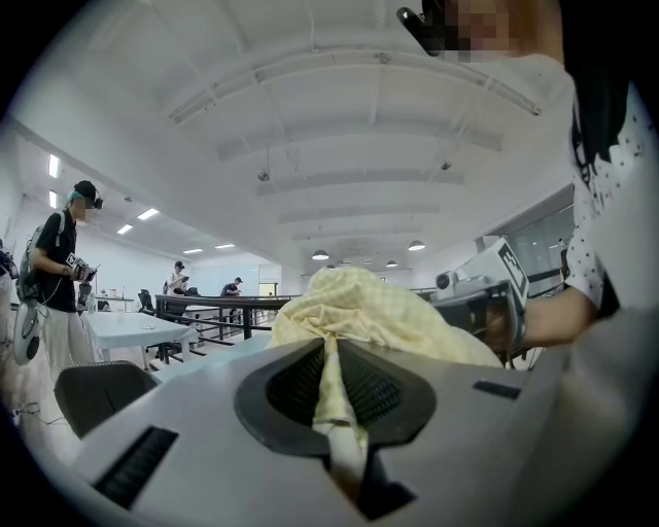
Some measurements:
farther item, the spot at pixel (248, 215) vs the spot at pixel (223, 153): The spot at pixel (248, 215).
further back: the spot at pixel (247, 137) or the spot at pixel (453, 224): The spot at pixel (453, 224).
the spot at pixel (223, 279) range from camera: 5.17 m.
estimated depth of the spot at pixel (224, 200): 2.74 m.
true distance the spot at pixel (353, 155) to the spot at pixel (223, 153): 2.61 m.
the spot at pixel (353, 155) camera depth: 2.87 m.
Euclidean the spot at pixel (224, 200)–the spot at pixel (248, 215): 0.89 m.
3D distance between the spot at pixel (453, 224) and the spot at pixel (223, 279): 8.24 m.
